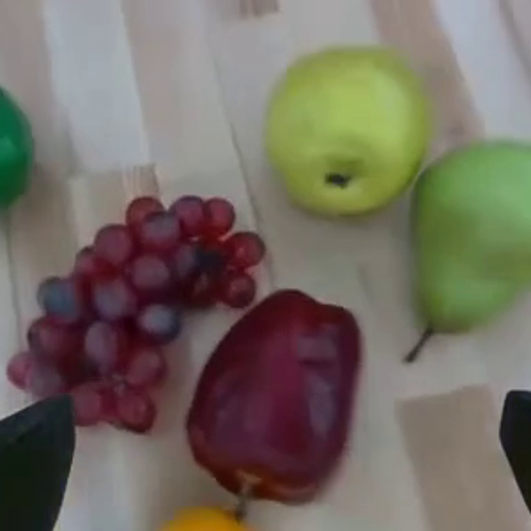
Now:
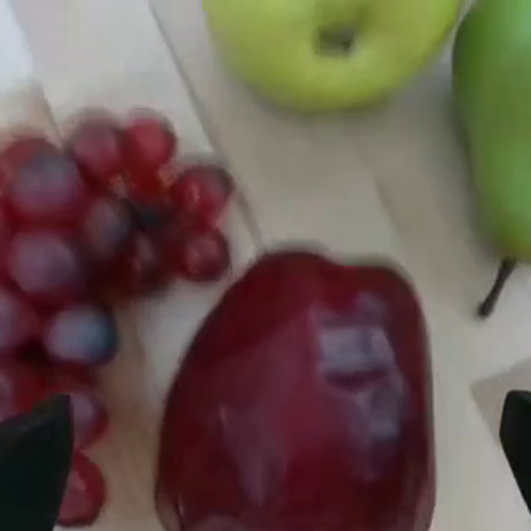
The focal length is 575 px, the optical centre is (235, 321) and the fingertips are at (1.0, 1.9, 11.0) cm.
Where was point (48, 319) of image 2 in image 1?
[142, 308]
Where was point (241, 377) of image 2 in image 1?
[252, 354]
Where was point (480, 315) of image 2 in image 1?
[408, 361]
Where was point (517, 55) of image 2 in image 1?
[443, 206]
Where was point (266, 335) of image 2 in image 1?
[267, 337]
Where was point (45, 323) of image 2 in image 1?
[140, 310]
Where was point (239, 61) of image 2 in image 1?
[282, 177]
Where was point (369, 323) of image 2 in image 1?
[328, 337]
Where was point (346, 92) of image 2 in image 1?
[341, 208]
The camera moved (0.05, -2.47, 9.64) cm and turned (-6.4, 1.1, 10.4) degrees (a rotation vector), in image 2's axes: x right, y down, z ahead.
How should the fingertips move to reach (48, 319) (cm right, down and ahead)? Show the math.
Match in image 1: (142, 308)
Lens distortion: small
Without the rotation = (142, 308) rotated by (6.4, -1.1, -10.4) degrees = (123, 262)
Parallax in x = 123 - 48 = 75 px
Pixels from centre = 123 - 235 = -112 px
Depth = (focal length · move right - pixels from centre · move ahead) / parallax = (575 · 0.05 - (-112) · 9.64) / 75 = (28.75 - (-1079.68)) / 75 = 1108.43 / 75 = 14.8 cm
Right of the camera = (x - centre x) · depth / focal length = (48 - 235) · 14.8 / 575 = -4.8 cm
Down from the camera = (y - centre y) · depth / focal length = (319 - 321) · 14.8 / 575 = -0.1 cm
Offset = (right, down, depth) - fingertips = (-4.8, -0.1, 14.8) - (1.0, 1.9, 11.0) = (-5.8, -2.0, 3.8) cm
Would the fingertips close on that exact spot? no
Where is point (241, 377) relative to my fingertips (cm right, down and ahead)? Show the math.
Match in image 1: (252, 354)
Lens distortion: small
Without the rotation = (252, 354) rotated by (6.4, -1.1, -10.4) degrees = (241, 287)
Parallax in y = 287 - 377 = -90 px
Pixels from centre = 287 - 321 = -34 px
Depth = (focal length · move down - pixels from centre · move ahead) / parallax = (575 · (-2.47) - (-34) · 9.64) / (-90) = (-1420.25 - (-327.76)) / (-90) = -1092.49 / (-90) = 12.1 cm
Right of the camera = (x - centre x) · depth / focal length = (241 - 235) · 12.1 / 575 = 0.1 cm
Down from the camera = (y - centre y) · depth / focal length = (377 - 321) · 12.1 / 575 = 1.2 cm
Offset = (right, down, depth) - fingertips = (0.1, 1.2, 12.1) - (1.0, 1.9, 11.0) = (-0.9, -0.7, 1.1) cm
Would the fingertips close on that exact spot? maybe
